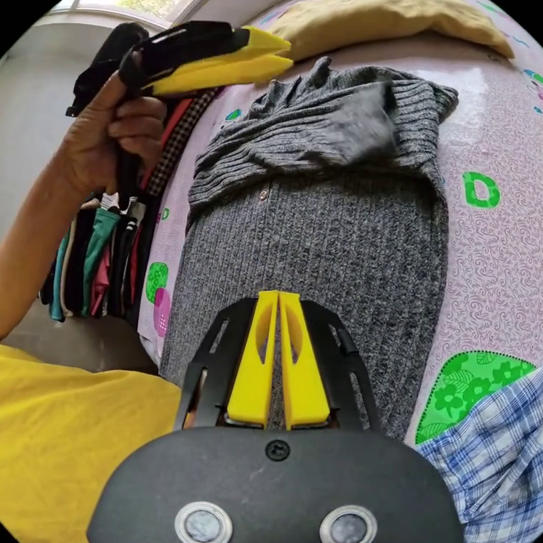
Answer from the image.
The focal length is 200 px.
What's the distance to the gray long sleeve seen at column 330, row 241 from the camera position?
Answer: 252mm.
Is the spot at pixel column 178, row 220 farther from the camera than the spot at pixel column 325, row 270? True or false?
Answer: True.
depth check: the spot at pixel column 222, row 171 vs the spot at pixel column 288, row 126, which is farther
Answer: The spot at pixel column 222, row 171.
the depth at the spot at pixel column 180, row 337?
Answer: 456mm.
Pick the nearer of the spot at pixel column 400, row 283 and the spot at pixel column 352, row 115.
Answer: The spot at pixel column 400, row 283.
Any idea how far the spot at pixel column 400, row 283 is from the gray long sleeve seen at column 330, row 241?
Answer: 100mm.
